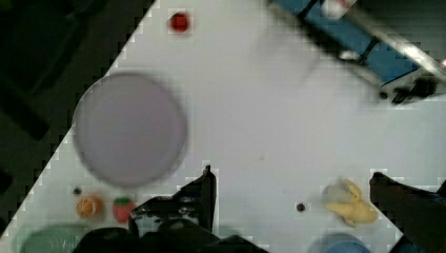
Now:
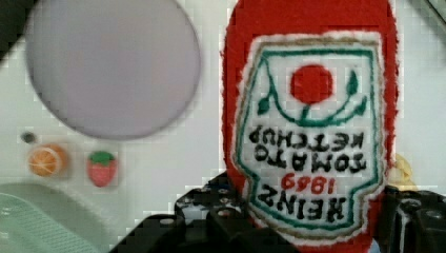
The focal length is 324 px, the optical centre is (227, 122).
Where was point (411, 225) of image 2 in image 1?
on the gripper
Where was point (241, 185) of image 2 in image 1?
moved
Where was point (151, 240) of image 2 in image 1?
on the gripper
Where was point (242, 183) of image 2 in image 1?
moved
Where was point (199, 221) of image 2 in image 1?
on the gripper
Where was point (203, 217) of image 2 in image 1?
on the gripper
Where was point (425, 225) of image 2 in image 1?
on the gripper
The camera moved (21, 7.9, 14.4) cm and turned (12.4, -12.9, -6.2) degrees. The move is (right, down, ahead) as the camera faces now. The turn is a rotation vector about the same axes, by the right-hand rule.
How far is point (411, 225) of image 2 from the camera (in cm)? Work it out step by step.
Match in image 1: it moves with the camera, so can't triangulate
Depth by eye ~ 11.3 cm
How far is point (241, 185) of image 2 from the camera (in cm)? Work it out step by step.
Match in image 1: it moved, so can't triangulate
Depth by eye ~ 12.4 cm
